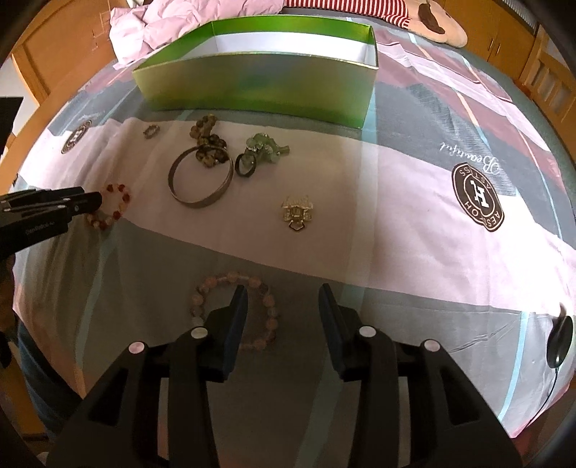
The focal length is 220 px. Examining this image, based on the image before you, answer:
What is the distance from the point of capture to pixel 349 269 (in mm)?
142

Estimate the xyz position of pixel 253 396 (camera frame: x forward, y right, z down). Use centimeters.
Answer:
(11.0, -1.9, 10.1)

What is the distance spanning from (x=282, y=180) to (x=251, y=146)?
1.57 inches

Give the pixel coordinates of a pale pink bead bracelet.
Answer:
(230, 277)

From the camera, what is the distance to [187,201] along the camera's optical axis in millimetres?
167

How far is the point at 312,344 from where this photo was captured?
4.88 inches

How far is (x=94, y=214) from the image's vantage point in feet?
0.547

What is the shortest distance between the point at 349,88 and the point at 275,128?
0.262 ft

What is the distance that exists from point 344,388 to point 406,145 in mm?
218

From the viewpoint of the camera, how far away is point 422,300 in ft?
0.428

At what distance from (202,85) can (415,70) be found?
0.368m

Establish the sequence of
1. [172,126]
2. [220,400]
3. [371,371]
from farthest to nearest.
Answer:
1. [172,126]
2. [220,400]
3. [371,371]

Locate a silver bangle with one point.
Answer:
(201,179)

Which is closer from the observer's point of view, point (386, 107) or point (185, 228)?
point (185, 228)

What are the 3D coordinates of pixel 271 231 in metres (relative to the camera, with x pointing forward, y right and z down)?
(0.155, -0.010, -0.002)

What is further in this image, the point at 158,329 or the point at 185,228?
the point at 185,228

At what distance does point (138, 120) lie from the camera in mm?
219

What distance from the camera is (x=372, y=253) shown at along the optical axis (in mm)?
146

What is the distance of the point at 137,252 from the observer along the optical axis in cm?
15.0

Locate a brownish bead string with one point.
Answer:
[207,140]

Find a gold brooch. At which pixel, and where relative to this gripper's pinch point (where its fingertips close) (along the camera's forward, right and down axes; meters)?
[296,212], offset (0.020, 0.007, -0.051)
